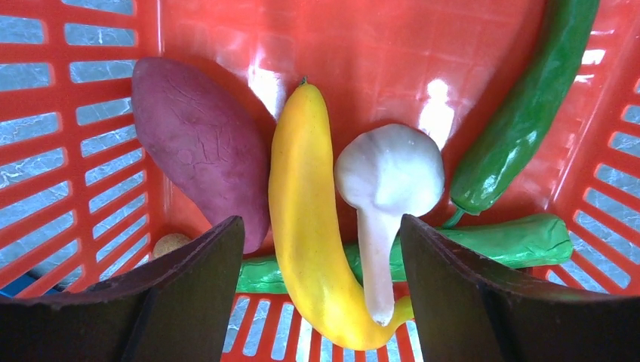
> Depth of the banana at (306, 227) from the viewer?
16 centimeters
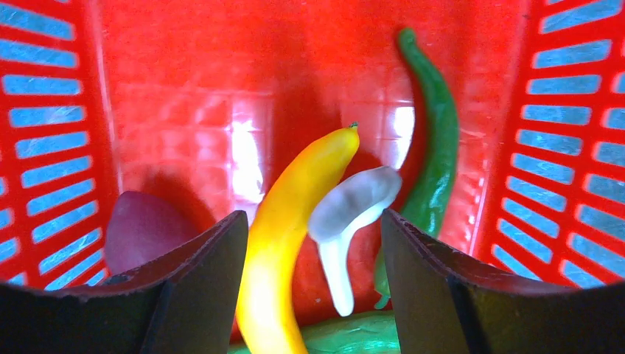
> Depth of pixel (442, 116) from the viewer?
18 centimeters
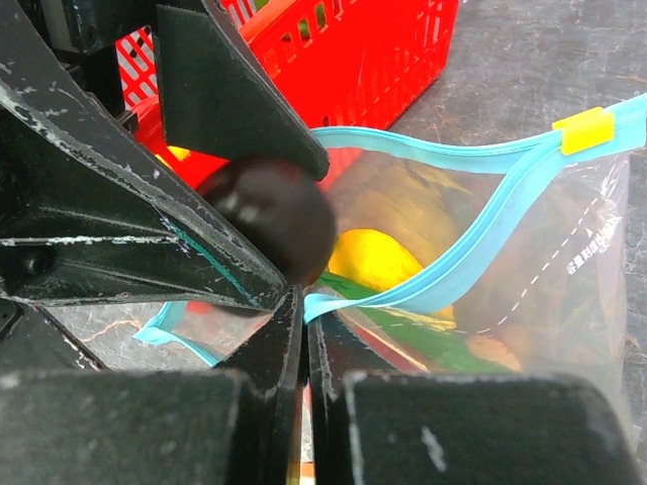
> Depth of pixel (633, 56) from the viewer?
45 centimeters
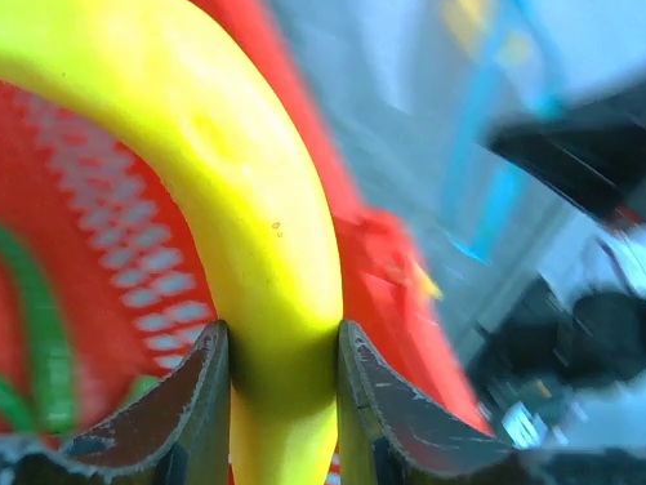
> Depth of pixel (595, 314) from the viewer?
49 centimeters
